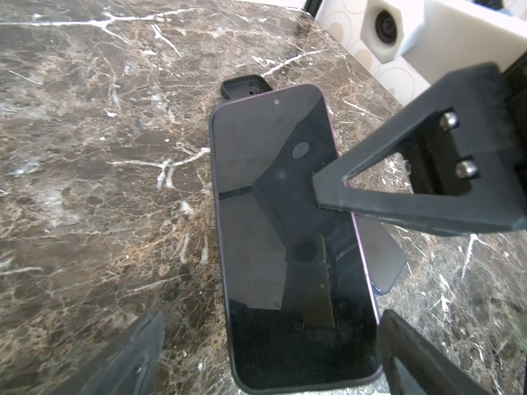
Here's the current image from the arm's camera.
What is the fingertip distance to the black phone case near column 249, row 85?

Approximately 12.1 inches.

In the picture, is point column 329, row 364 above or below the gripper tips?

Point column 329, row 364 appears below the gripper tips in the picture.

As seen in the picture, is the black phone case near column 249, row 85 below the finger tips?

No.

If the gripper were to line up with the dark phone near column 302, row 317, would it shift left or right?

Right, that's it.

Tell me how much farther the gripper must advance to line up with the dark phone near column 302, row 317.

That'd be 0.3 inches.

